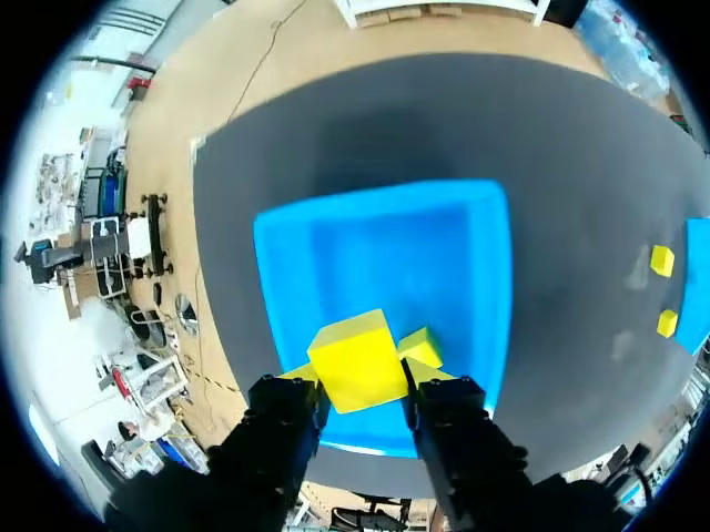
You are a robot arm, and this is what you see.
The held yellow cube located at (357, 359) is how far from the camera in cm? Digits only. 10.8
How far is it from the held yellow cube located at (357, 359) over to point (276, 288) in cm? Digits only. 9.6
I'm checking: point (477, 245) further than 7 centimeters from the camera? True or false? True
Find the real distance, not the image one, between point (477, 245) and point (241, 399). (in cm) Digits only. 197.8
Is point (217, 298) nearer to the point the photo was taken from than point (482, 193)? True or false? False
